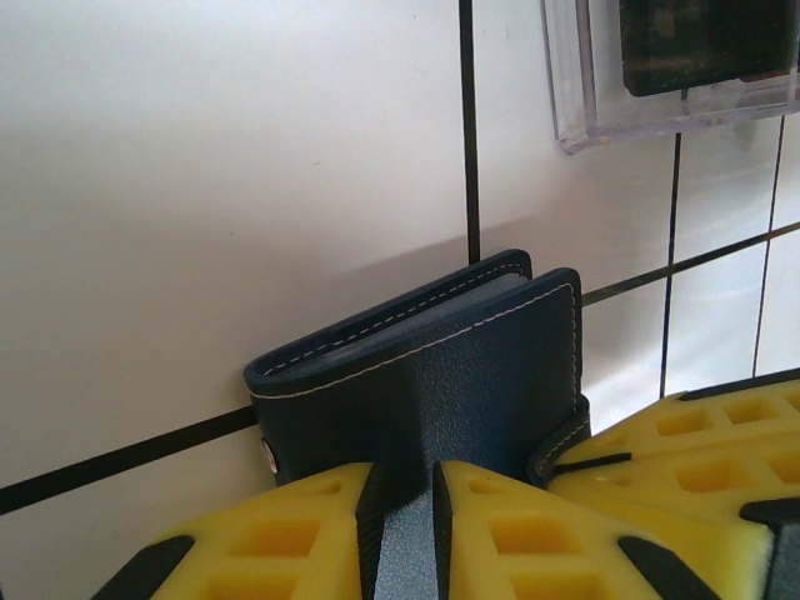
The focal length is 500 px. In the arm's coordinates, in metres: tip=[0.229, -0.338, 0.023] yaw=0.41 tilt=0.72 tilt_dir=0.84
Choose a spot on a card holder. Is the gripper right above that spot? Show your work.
Card holder: at (425, 363)
Going straight down, the gripper lands at: (402, 481)
Gap right in the image ≈ 0.005 m
Gap up in the image ≈ 0.023 m
Image right, in the arm's axes = (cos(yaw), sin(yaw)) = (cos(0.41), sin(0.41)) = (0.917, 0.399)
Image up, in the arm's axes = (-sin(yaw), cos(yaw)) = (-0.399, 0.917)
Move = gap right · image right + gap up · image up = 0.005 · (0.917, 0.399) + 0.023 · (-0.399, 0.917) = (-0.005, 0.023) m
Target = tip + move = (0.229, -0.338) + (-0.005, 0.023) = (0.224, -0.315) m
Length of the move = √((-0.005)² + 0.023²) = 0.024 m
Lined up (within 0.02 m)? 0.024 ≥ 0.02, so no
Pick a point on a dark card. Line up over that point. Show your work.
Dark card: at (705, 44)
Going straight down, the gripper lands at: (402, 481)
Gap right in the image ≈ 0.083 m
Gap up in the image ≈ 0.090 m
Image right, in the arm's axes = (cos(yaw), sin(yaw)) = (cos(0.41), sin(0.41)) = (0.917, 0.399)
Image up, in the arm's axes = (-sin(yaw), cos(yaw)) = (-0.399, 0.917)
Move = gap right · image right + gap up · image up = 0.083 · (0.917, 0.399) + 0.090 · (-0.399, 0.917) = (0.040, 0.116) m
Target = tip + move = (0.229, -0.338) + (0.040, 0.116) = (0.269, -0.222) m
Length of the move = √(0.040² + 0.116²) = 0.123 m
Lined up already (within 0.02 m)? 0.123 ≥ 0.02, so no
